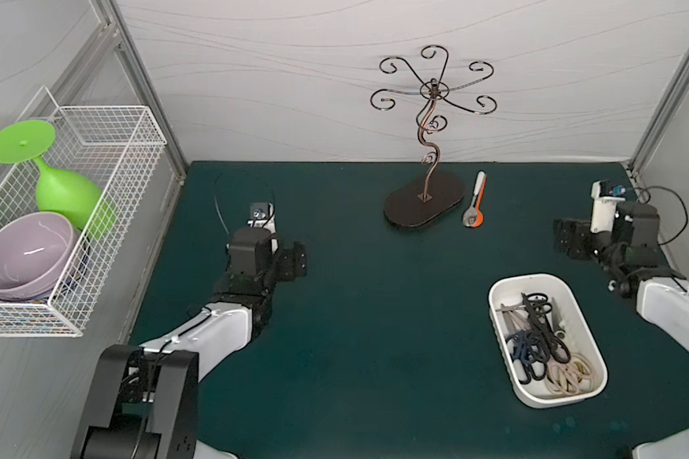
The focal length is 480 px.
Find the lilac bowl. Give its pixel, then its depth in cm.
(35, 247), 64.5 cm
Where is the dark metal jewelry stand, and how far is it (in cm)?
(433, 92), 92.3 cm
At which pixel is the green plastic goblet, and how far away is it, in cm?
(60, 190), 64.6 cm
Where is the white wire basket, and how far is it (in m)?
(108, 148), 0.822 m
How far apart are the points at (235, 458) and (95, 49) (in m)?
0.749
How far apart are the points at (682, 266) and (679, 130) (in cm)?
31.5
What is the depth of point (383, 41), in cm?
98.9
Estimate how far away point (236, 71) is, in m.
1.042
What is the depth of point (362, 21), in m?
0.967
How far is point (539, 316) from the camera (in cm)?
94.8
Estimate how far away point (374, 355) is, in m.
0.924
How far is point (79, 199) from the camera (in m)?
0.643
